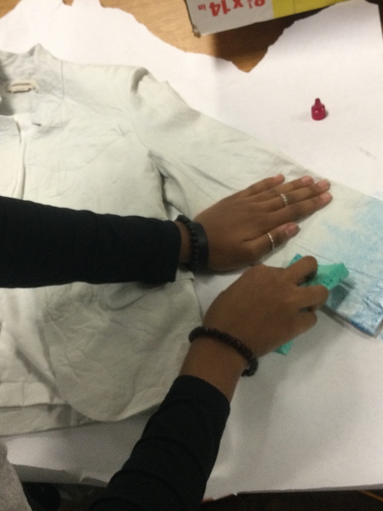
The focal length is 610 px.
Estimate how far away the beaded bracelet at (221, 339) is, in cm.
62.5
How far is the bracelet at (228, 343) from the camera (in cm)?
62.5
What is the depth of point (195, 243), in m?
0.744
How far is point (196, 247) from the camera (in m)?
0.744
